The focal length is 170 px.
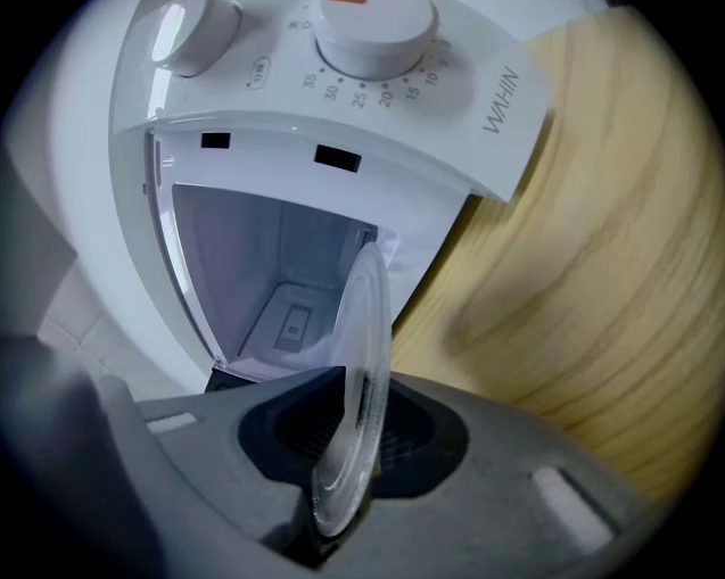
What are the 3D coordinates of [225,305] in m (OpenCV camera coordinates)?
(-0.195, 0.024, 0.207)

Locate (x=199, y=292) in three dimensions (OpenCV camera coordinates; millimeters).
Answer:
(-173, 4, 143)

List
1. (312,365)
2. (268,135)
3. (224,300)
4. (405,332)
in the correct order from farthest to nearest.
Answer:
(312,365), (224,300), (405,332), (268,135)

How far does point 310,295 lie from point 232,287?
0.753 feet

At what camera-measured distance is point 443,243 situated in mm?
120

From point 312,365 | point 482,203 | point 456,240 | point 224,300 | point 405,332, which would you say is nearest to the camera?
point 482,203

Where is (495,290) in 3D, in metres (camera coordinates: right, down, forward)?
(0.075, 0.001, 0.083)

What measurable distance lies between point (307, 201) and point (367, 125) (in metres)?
0.056

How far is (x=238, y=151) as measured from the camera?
0.231ft

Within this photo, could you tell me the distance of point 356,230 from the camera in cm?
36.9

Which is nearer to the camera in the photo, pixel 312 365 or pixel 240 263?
pixel 240 263

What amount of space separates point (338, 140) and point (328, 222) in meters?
0.307

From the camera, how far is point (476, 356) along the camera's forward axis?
92 mm

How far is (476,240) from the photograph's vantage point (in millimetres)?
95

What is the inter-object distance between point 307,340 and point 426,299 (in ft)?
0.959

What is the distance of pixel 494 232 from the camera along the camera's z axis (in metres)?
0.083

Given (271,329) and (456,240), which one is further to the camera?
(271,329)

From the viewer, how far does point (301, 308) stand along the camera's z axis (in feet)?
1.355

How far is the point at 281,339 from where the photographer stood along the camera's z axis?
33.5 centimetres

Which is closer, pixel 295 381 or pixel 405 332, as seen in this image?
pixel 295 381

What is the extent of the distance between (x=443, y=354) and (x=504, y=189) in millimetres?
111

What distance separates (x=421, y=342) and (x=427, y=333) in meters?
0.011

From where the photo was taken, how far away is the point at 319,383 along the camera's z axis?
0.082 m
